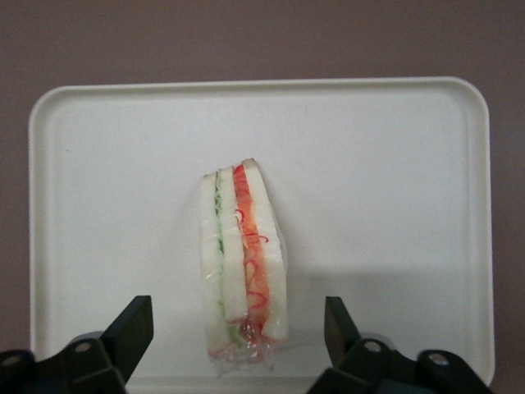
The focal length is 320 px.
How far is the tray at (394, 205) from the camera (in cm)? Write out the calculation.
True size ≈ 38.7 cm
Edges: (30, 243), (491, 232)
Size in pixels = √((491 − 30)² + (243 − 232)²) = 461 px
Distance from the camera = focal length × true size ÷ size in pixels = 320 × 38.7 ÷ 461 = 26.9 cm
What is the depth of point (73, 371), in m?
0.095
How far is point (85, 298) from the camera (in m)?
0.271
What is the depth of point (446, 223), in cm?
26.4
